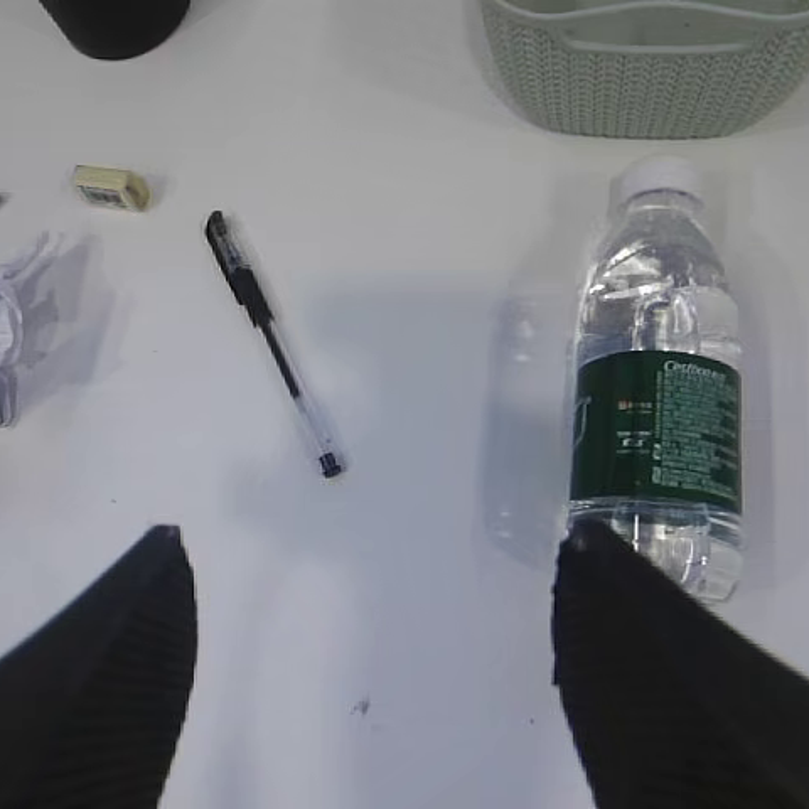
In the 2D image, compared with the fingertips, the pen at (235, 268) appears higher.
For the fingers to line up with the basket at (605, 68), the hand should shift 102 mm right.
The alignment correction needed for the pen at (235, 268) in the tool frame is 59 mm left and 48 mm down.
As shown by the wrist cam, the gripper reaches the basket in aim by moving up.
